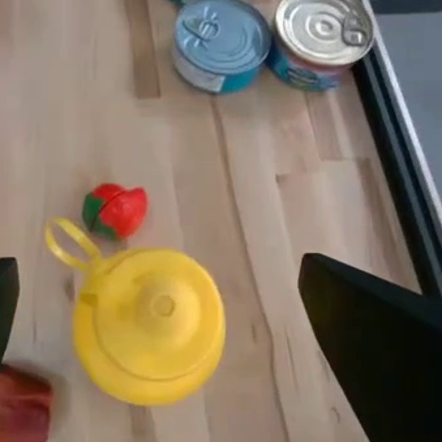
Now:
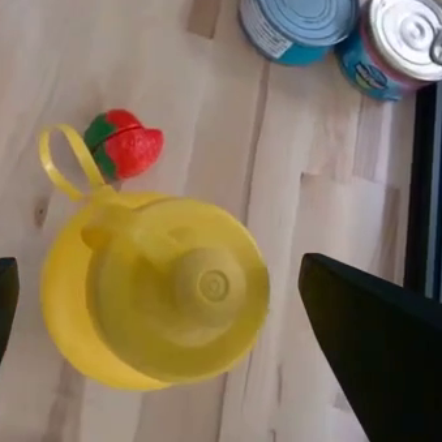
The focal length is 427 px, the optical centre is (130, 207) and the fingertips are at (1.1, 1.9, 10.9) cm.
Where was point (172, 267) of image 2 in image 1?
[136, 303]
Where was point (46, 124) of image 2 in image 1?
[49, 218]
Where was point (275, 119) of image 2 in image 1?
[237, 140]
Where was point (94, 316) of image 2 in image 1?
[106, 354]
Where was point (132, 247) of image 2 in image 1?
[112, 299]
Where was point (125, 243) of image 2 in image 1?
[106, 298]
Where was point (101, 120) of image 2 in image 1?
[90, 199]
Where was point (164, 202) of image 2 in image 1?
[125, 260]
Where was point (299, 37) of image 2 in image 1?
[228, 70]
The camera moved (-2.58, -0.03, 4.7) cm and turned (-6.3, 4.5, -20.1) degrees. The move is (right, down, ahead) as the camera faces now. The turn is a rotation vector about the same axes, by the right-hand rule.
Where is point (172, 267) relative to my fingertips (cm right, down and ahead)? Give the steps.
Same point in image 1: (136, 303)
Lens distortion: small
With the camera's turn undone = (136, 303) rotated by (6.3, -4.5, 20.1) degrees = (78, 246)
Parallax in x = 78 - 172 = -94 px
Pixels from centre = 78 - 130 = -52 px
Depth = (focal length * move right - pixels from centre * move ahead) / parallax = (427 * (-2.58) - (-52) * 4.7) / (-94) = (-1101.66 - (-244.4)) / (-94) = -857.26 / (-94) = 9.1 cm
Right of the camera = (x - centre x) * depth / focal length = (172 - 130) * 9.1 / 427 = 0.9 cm
Down from the camera = (y - centre y) * depth / focal length = (267 - 207) * 9.1 / 427 = 1.3 cm
From the fingertips = (right, down, depth) - fingertips = (0.9, 1.3, 9.1) - (1.1, 1.9, 10.9) = (-0.2, -0.6, -1.8) cm
Would the fingertips close on that exact spot? maybe
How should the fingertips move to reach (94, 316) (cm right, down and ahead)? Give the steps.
Same point in image 1: (106, 354)
Lens distortion: small
With the camera's turn undone = (106, 354) rotated by (6.3, -4.5, 20.1) degrees = (34, 283)
Parallax in x = 34 - 94 = -60 px
Pixels from centre = 34 - 130 = -96 px
Depth = (focal length * move right - pixels from centre * move ahead) / parallax = (427 * (-2.58) - (-96) * 4.7) / (-60) = (-1101.66 - (-451.2)) / (-60) = -650.46 / (-60) = 10.8 cm
Right of the camera = (x - centre x) * depth / focal length = (94 - 130) * 10.8 / 427 = -0.9 cm
Down from the camera = (y - centre y) * depth / focal length = (316 - 207) * 10.8 / 427 = 2.8 cm
From the fingertips = (right, down, depth) - fingertips = (-0.9, 2.8, 10.8) - (1.1, 1.9, 10.9) = (-2.0, 0.9, -0.1) cm
Would the fingertips close on that exact spot? yes
